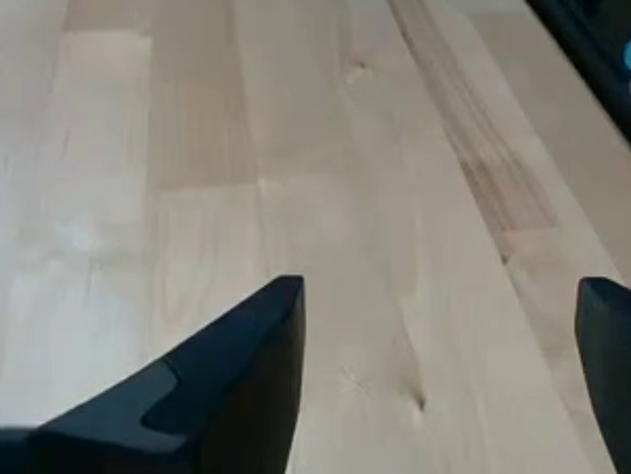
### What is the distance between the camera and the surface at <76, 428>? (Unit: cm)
6.2

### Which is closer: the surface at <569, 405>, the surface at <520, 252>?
surface at <569, 405>

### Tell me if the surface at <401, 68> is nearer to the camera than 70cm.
yes

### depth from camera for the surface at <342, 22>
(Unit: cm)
38.4

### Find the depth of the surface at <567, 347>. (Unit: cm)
24.3

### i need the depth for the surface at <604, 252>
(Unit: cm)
27.4

